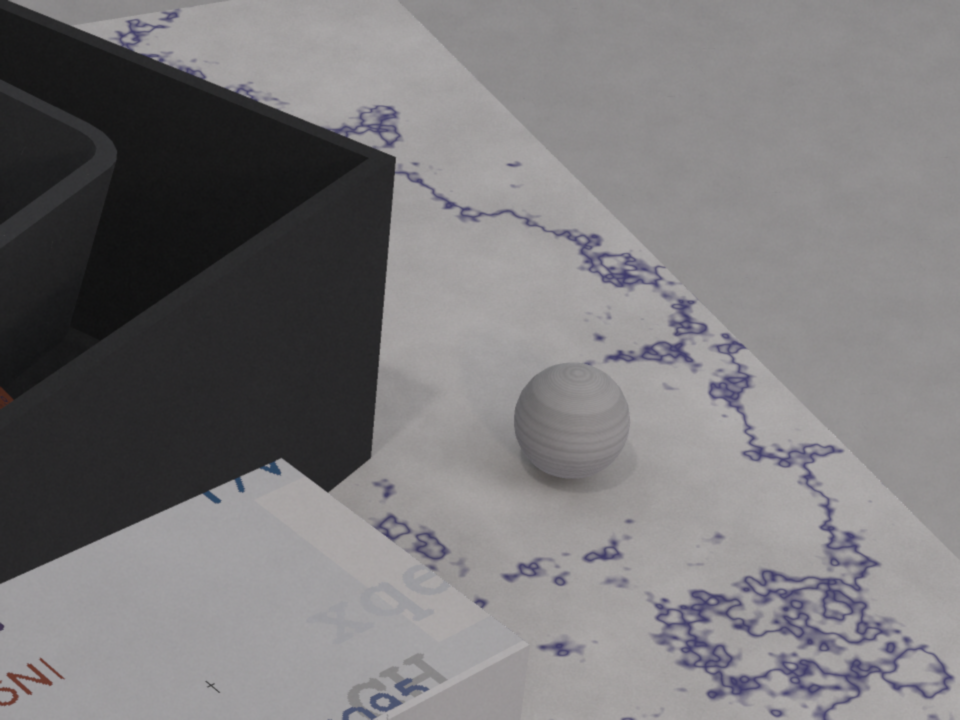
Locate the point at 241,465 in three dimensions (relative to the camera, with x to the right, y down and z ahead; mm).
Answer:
(-76, 34, 961)

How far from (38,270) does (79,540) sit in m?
0.09

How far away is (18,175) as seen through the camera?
96.7 cm

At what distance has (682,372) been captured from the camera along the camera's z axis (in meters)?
1.10

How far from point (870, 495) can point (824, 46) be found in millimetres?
2042

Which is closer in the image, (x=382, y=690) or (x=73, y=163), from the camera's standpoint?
(x=382, y=690)

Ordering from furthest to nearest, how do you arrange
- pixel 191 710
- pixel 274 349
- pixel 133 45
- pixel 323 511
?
pixel 133 45, pixel 274 349, pixel 323 511, pixel 191 710

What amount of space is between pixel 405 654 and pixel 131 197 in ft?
1.87

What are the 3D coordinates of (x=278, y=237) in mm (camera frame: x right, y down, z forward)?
(-62, -38, 927)

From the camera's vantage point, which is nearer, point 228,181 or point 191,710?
point 191,710

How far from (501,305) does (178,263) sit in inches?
5.60

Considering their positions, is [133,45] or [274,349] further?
[133,45]

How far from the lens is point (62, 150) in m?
0.96

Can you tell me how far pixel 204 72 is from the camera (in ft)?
4.12

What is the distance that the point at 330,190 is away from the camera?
3.126 ft

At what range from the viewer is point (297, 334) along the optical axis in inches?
37.82

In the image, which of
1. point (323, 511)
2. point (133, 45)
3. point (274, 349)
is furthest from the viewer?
point (133, 45)

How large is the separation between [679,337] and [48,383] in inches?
13.09

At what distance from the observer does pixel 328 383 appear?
0.99 m

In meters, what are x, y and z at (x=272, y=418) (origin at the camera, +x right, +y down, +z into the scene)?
(-0.066, 0.019, 0.967)

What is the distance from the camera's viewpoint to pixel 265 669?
1.583 feet

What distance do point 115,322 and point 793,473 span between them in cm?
24.5

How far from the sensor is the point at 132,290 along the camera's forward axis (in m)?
1.06
